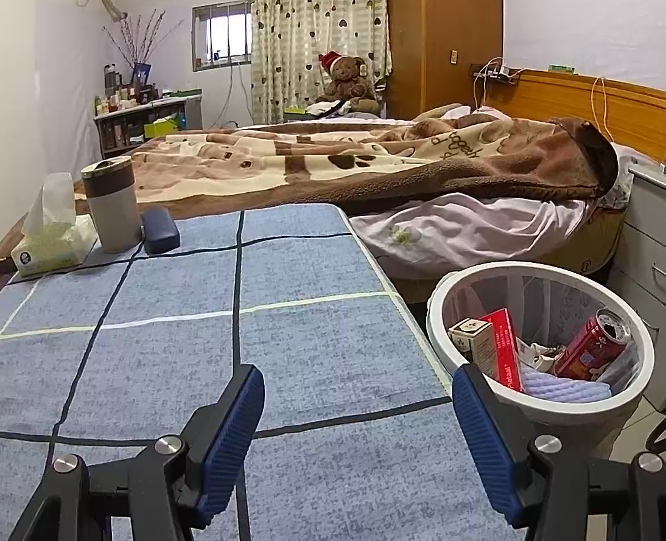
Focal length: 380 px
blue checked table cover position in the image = (x=170, y=369)
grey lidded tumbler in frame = yes
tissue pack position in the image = (x=55, y=242)
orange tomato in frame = no
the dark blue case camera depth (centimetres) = 51
